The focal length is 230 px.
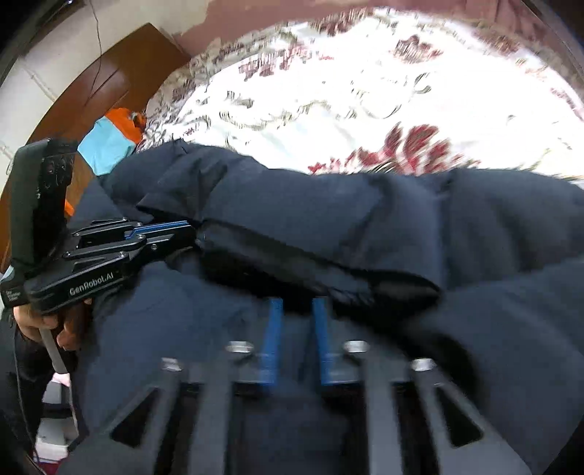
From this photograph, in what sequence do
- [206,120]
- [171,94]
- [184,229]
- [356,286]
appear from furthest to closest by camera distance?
[171,94] → [206,120] → [184,229] → [356,286]

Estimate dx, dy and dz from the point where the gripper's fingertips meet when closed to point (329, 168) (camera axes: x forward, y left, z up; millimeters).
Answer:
(83, -34, 114)

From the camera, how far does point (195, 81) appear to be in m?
0.716

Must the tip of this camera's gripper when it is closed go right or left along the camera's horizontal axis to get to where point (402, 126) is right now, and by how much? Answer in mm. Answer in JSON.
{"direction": "right", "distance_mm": 109}

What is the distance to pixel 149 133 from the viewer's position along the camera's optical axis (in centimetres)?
66.6

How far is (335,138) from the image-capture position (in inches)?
8.59

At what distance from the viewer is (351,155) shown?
0.696 ft

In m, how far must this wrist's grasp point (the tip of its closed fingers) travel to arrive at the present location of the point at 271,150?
0.168

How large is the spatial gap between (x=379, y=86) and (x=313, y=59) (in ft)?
0.353

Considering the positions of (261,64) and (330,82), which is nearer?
(330,82)

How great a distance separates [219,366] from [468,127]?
0.231m

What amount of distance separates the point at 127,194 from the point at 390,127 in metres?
0.286

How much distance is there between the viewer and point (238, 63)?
0.330m

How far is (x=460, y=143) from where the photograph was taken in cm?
13.2

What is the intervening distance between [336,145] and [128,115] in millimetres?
944

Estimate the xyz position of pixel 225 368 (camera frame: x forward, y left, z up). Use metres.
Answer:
(0.067, 0.024, -0.042)

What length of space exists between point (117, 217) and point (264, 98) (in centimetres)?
21.9

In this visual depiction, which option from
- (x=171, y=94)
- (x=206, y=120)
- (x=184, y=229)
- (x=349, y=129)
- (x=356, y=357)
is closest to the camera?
(x=356, y=357)

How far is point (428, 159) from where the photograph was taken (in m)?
0.159

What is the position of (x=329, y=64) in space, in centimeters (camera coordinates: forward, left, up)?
(23.0, -4.9, 25.1)

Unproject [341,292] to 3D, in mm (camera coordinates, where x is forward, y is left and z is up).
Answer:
(106, -23, -22)

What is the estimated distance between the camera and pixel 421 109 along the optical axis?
0.169 m

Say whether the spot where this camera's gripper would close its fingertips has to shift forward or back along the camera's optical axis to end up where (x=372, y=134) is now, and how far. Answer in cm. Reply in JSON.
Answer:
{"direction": "forward", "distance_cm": 8.0}

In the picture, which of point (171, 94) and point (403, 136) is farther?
point (171, 94)

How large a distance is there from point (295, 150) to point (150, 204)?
0.495 ft

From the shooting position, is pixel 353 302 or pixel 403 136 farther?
pixel 403 136

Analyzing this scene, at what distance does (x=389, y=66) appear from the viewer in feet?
0.753
